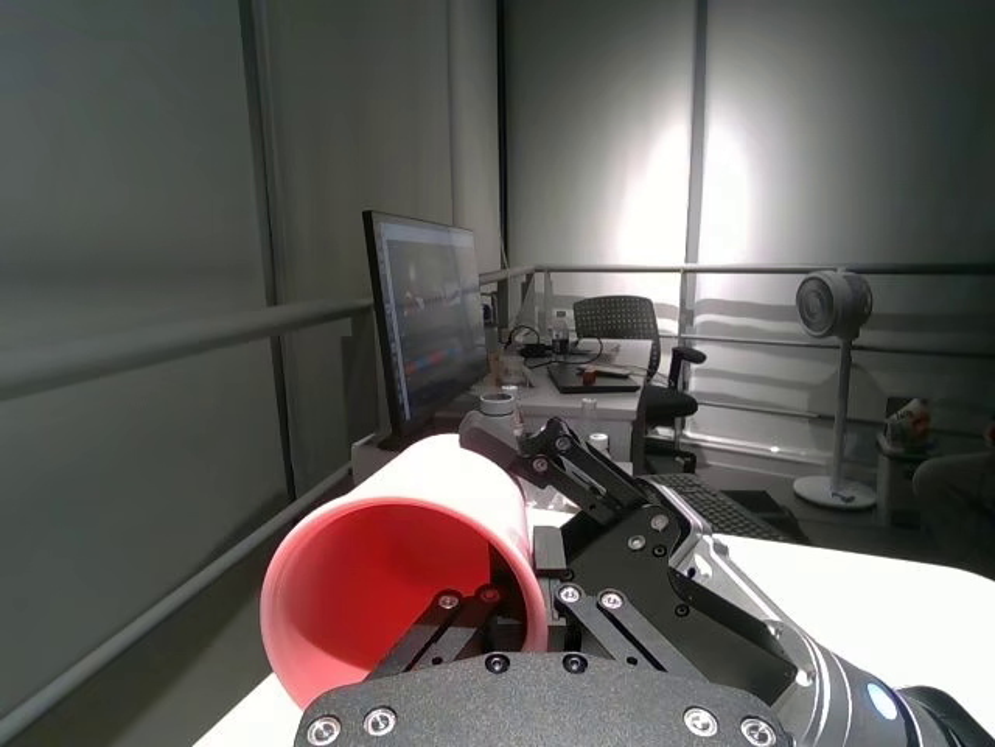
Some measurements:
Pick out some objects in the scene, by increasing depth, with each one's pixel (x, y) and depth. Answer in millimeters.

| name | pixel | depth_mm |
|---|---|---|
| black computer monitor | [428, 307] | 1196 |
| clear plastic bottle | [588, 411] | 1442 |
| black laptop | [566, 377] | 1782 |
| white pedestal fan | [837, 304] | 2395 |
| clear plastic bottle | [560, 326] | 2585 |
| black office chair | [605, 316] | 2845 |

